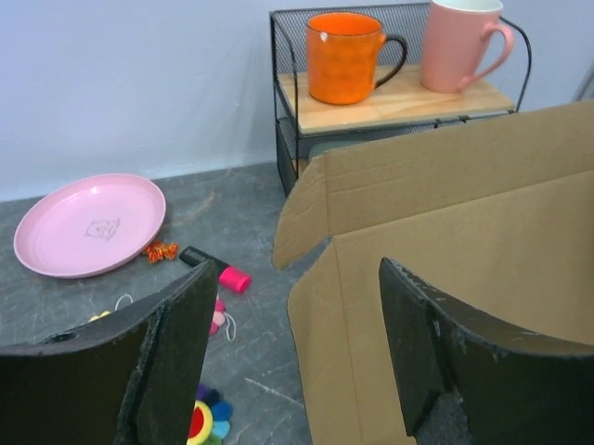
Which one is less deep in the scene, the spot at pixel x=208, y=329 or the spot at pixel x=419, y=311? spot at pixel x=419, y=311
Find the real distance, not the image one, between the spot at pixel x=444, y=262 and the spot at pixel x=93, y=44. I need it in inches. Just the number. 20.3
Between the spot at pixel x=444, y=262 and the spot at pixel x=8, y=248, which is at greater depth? spot at pixel x=8, y=248
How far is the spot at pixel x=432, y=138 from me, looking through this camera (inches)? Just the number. 8.6
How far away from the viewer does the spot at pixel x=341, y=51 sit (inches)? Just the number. 16.0
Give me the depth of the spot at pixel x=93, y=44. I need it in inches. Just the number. 18.9
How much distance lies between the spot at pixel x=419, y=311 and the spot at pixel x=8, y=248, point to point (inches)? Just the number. 23.9
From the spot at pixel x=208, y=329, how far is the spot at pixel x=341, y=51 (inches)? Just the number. 14.4
